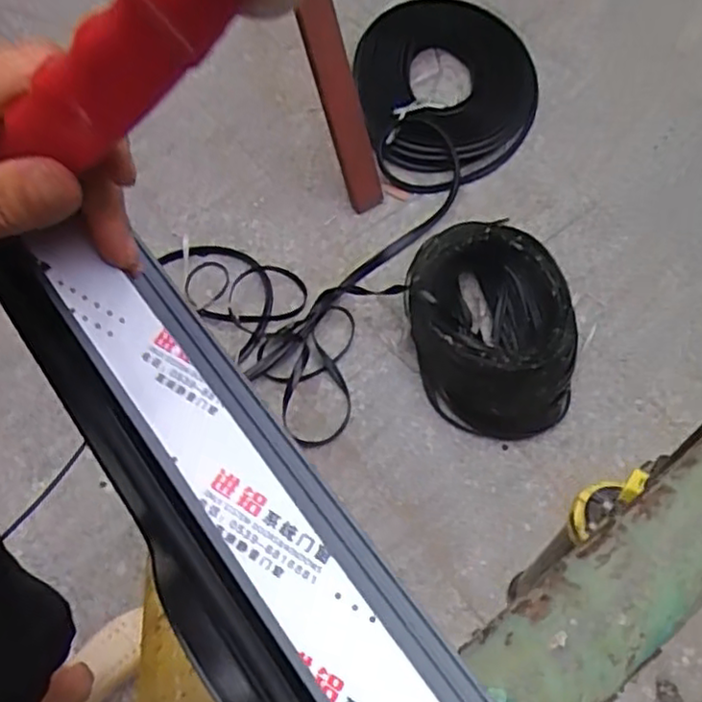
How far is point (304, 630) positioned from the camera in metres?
0.21

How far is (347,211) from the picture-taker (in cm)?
173.6

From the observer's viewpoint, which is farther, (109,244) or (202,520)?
(109,244)

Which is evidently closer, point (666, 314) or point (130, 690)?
point (130, 690)

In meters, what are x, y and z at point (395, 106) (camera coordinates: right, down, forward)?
(0.110, -0.610, 1.726)

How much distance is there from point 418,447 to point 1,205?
4.152ft

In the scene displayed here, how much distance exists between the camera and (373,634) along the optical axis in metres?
0.21

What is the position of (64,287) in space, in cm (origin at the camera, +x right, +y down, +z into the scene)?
(-11.1, -2.5, 26.6)

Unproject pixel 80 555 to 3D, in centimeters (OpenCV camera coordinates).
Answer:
(-53.3, 40.2, 135.4)

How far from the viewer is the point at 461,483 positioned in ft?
4.63

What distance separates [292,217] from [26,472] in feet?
2.82

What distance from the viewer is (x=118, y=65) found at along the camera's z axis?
18.3 centimetres

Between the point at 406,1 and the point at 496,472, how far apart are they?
123.5 cm

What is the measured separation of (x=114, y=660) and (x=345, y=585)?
47.63 inches

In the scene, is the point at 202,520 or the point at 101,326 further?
the point at 101,326

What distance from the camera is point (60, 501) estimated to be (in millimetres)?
1402

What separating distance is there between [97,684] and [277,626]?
1.23 m

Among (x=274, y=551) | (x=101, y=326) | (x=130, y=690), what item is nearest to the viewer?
(x=274, y=551)

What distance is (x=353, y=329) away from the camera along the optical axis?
1.56m

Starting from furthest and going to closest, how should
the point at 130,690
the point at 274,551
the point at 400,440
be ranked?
the point at 400,440 → the point at 130,690 → the point at 274,551

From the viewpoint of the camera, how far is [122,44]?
17.7cm

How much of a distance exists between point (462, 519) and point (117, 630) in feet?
2.23

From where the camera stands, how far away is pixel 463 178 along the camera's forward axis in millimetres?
1674
